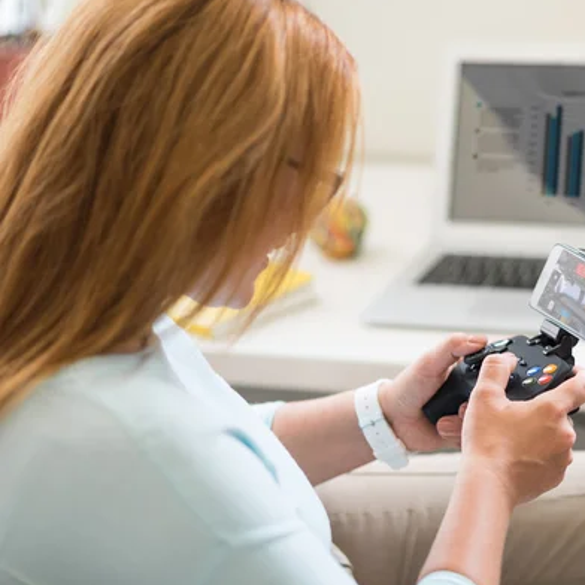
Comparing the laptop seen at <569, 184> with the white bracelet seen at <378, 427>, the object at greater depth is the laptop.
The camera's distance to the smartphone seen at <579, 294> comes out to five feet.
In the comparison between the yellow object on desk seen at <236, 317> and the game controller seen at <535, 349>, the closer to the camera is the game controller.
